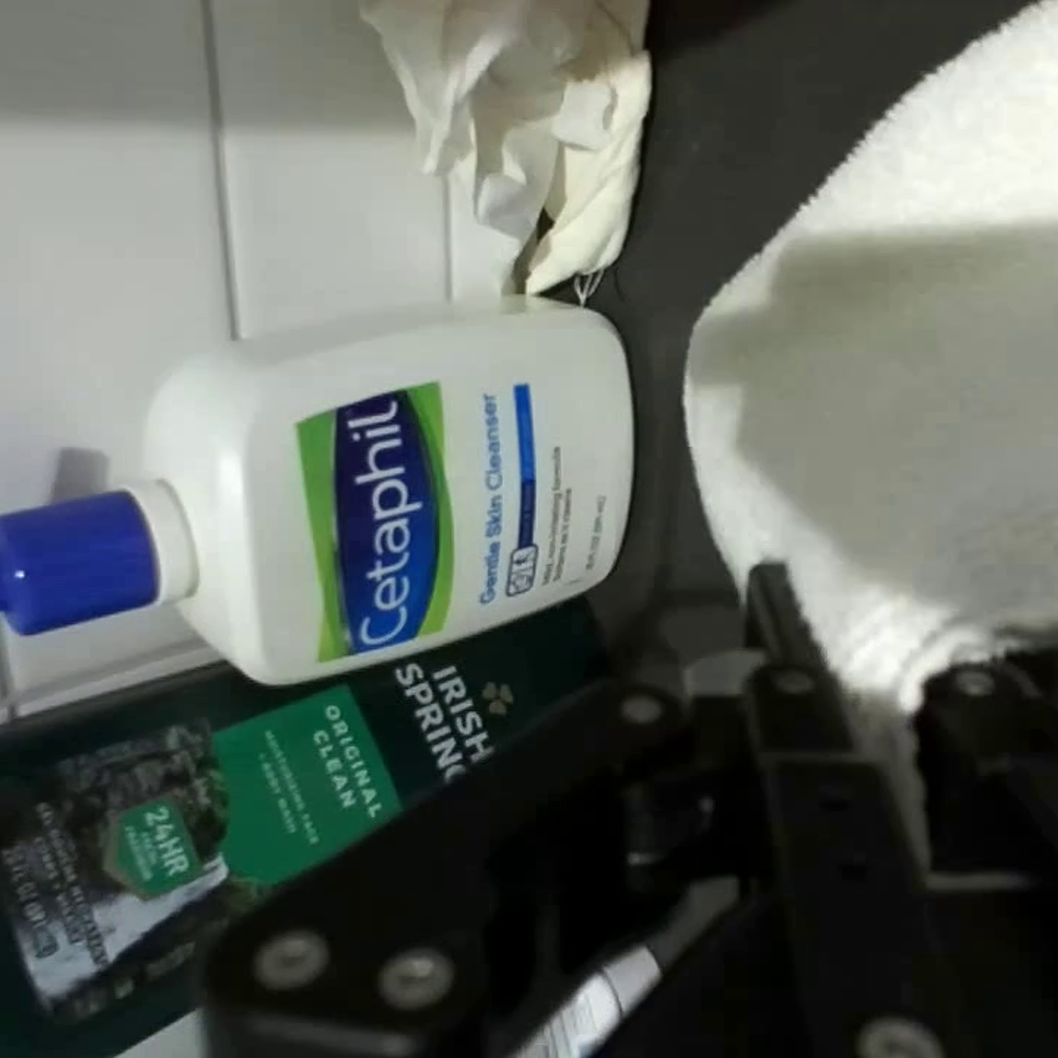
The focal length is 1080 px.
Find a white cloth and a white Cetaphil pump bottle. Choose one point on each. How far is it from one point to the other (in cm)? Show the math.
White cloth: at (522, 71), depth: about 28.6 cm
White Cetaphil pump bottle: at (378, 504), depth: about 29.4 cm
Gap across the image: about 12.2 cm
Depth gap = 29.4 - 28.6 = 0.8 cm
Total distance = sqrt(gap across the image^2 + depth gap^2) = sqrt(12.2^2 + 0.8^2) = 12.2 cm
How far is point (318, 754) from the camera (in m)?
0.313
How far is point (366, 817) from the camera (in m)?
0.313
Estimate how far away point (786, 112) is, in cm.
28.6
